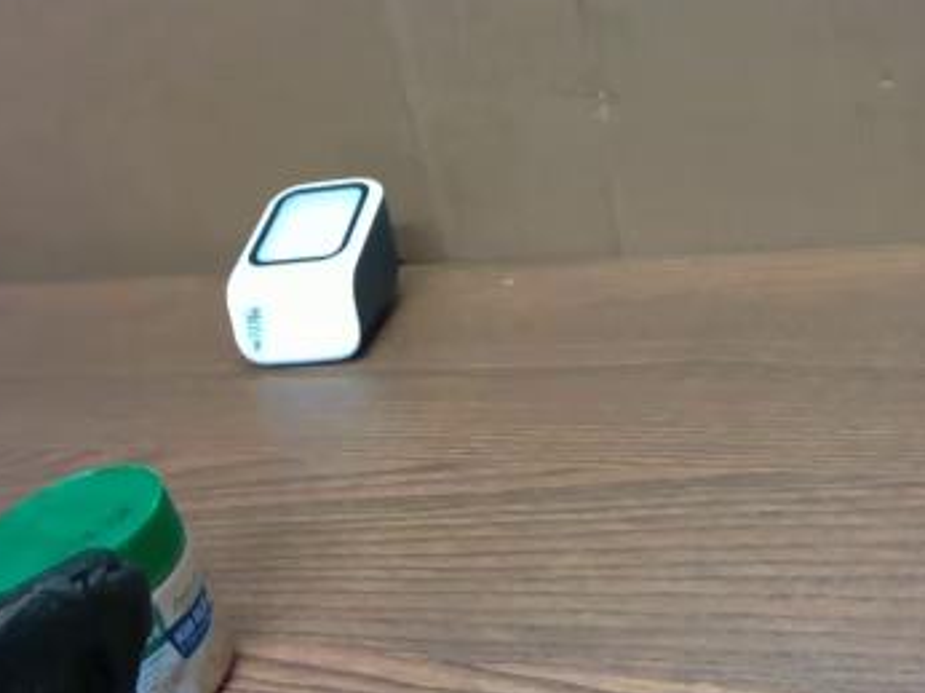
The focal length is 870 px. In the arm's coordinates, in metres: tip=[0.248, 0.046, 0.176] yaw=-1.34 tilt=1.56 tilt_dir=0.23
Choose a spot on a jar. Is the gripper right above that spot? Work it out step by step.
Jar: at (108, 509)
Going straight down, the gripper lands: below the picture
Gap right in the picture ≈ -0.193 m
Gap up in the picture ≈ 0.174 m
Picture right, in the arm's axes = (cos(yaw), sin(yaw)) = (cos(-1.34), sin(-1.34)) = (0.229, -0.973)
Picture up, in the arm's axes = (-sin(yaw), cos(yaw)) = (0.973, 0.229)
Move = gap right * picture right + gap up * picture up = -0.193 * (0.229, -0.973) + 0.174 * (0.973, 0.229) = (0.125, 0.228) m
New position = tip + move = (0.248, 0.046) + (0.125, 0.228) = (0.373, 0.274) m
Length of the move = sqrt(0.125^2 + 0.228^2) = 0.260 m
Lined up (within 0.02 m)? 0.260 >= 0.02, so no
